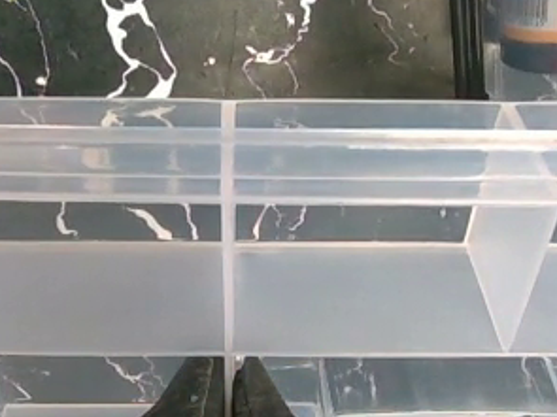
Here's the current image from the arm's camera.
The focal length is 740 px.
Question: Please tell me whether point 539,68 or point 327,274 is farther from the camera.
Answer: point 539,68

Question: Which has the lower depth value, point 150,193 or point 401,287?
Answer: point 150,193

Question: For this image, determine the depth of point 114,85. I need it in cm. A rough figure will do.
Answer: roughly 27cm

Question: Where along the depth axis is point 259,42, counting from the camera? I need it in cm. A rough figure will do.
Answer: roughly 27cm

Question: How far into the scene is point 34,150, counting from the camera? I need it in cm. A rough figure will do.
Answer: roughly 11cm

